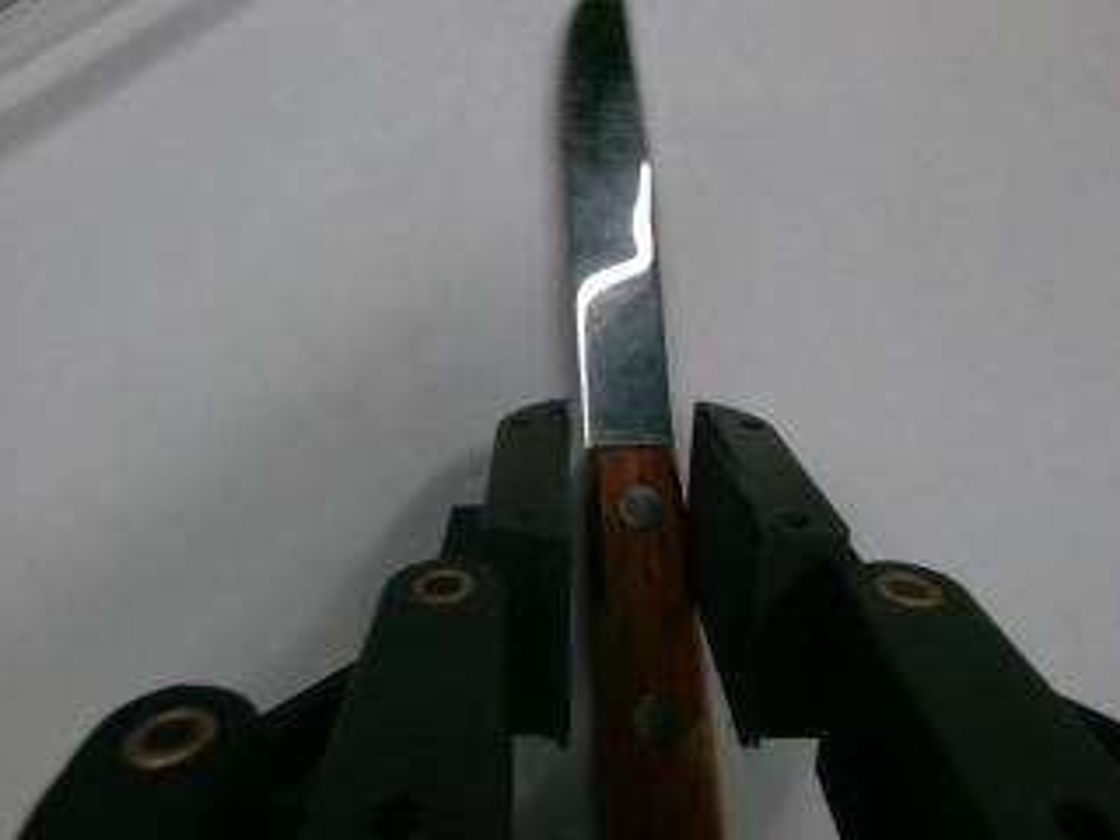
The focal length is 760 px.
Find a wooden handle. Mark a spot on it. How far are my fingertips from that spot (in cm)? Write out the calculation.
Where the fingertips would meet: pixel (628, 470), depth ≈ 11.4 cm
Wooden handle: pixel (659, 775), depth ≈ 8.2 cm
Ahead = object depth - fingertip depth = 8.2 - 11.4 = -3.2 cm
Right of the fingertips ≈ 0.1 cm
Down from the fingertips ≈ 3.1 cm
Total distance = √(ahead² + right² + down²) = √((-3.2)² + 0.1² + 3.1²) = 4.5 cm
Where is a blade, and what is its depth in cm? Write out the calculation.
Location: (607, 166)
Edge pixels: (572, 226), (652, 220)
Apparent span = √((652 - 572)² + (226 - 220)²) = 80 px
True span ≈ 1.4 cm
Distance from the camera = focal length · true span / apparent span = 760 · 1.4 / 80 = 13.3 cm
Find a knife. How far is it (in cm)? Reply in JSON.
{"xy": [652, 726], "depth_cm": 8.4}
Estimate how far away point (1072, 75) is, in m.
0.151
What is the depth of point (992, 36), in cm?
15.4
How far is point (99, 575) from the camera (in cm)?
10.6
